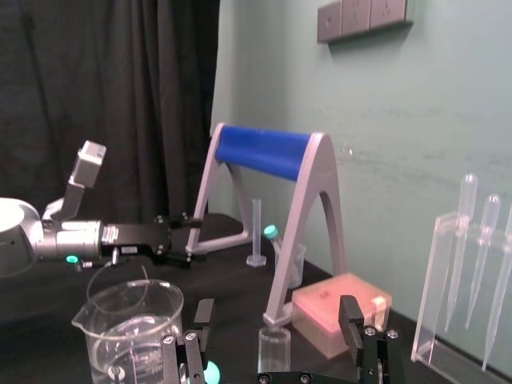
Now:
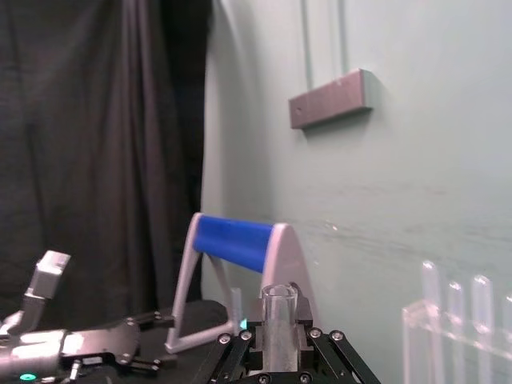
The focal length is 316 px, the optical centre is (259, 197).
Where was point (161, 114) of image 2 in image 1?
[175, 14]
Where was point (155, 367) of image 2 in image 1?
[188, 259]
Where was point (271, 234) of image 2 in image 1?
[310, 141]
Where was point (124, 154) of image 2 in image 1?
[133, 60]
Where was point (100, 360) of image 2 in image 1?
[136, 250]
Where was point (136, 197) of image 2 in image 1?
[147, 107]
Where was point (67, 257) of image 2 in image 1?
[105, 149]
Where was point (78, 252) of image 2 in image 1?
hidden
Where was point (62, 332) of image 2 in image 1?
[98, 223]
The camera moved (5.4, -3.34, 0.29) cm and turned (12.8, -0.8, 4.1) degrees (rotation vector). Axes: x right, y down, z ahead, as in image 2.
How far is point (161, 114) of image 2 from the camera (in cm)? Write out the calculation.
Match in image 1: (175, 14)
Lens distortion: small
Corrected for the turn = (175, 14) rotated by (-12.8, 0.8, -4.1) degrees = (178, 105)
Disparity in x = 178 - 161 = 17 px
Pixels from centre = 178 - 259 = -81 px
Depth = (focal length * move right - pixels from centre * move ahead) / disparity = (316 * 5.4 - (-81) * 0.29) / 17 = (1706.4 - (-23.49)) / 17 = 1729.89 / 17 = 101.8 cm
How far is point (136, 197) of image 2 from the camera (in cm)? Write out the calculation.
Match in image 1: (147, 107)
Lens distortion: small
Corrected for the turn = (147, 107) rotated by (-12.8, 0.8, -4.1) degrees = (152, 188)
Disparity in x = 152 - 136 = 16 px
Pixels from centre = 152 - 259 = -107 px
Depth = (focal length * move right - pixels from centre * move ahead) / disparity = (316 * 5.4 - (-107) * 0.29) / 16 = (1706.4 - (-31.03)) / 16 = 1737.43 / 16 = 108.6 cm
